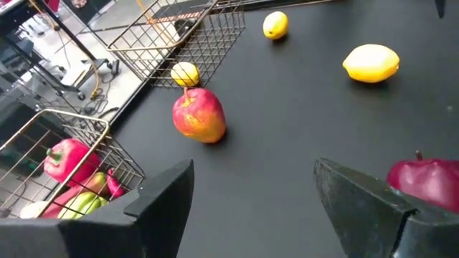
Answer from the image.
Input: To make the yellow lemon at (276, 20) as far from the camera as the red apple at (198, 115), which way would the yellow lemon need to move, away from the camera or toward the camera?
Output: Toward the camera
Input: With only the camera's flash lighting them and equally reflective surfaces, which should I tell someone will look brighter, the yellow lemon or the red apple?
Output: The red apple
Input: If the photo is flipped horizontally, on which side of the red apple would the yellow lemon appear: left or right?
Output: Left
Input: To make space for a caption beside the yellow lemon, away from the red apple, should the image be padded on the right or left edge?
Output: Right
